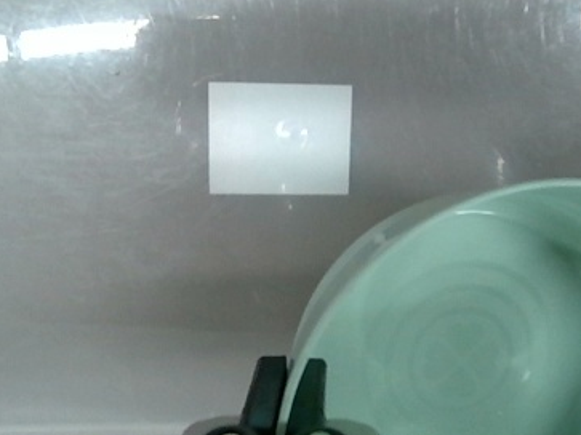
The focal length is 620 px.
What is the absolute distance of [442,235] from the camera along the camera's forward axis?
0.586ft

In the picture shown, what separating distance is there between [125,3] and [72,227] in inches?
2.88

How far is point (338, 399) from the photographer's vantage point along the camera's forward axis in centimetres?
18.4

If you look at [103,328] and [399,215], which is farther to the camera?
[103,328]

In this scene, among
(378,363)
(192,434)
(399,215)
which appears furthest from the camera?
(378,363)

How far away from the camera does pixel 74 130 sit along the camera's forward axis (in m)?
0.197

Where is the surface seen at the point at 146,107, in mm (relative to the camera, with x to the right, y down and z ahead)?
(-45, -35, 196)

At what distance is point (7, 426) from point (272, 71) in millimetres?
152

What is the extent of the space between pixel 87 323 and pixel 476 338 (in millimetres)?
127

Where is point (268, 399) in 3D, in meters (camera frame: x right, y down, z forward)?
(-0.005, 0.040, 0.141)

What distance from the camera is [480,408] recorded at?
19.3cm

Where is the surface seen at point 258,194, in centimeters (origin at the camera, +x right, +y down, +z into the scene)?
(-1.0, -0.8, 20.4)

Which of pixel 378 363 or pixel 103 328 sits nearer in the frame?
pixel 378 363

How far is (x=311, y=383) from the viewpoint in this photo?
5.79 inches

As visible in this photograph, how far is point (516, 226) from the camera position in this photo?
0.587 ft

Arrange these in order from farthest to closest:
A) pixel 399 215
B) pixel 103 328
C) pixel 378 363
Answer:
pixel 103 328, pixel 378 363, pixel 399 215

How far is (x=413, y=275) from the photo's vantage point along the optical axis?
0.181 m

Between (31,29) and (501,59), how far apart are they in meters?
0.147

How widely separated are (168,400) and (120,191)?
76 millimetres

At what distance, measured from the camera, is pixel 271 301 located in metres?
0.214

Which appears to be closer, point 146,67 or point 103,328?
point 146,67

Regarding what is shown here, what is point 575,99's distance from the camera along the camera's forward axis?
0.199m

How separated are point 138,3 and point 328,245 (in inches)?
3.83
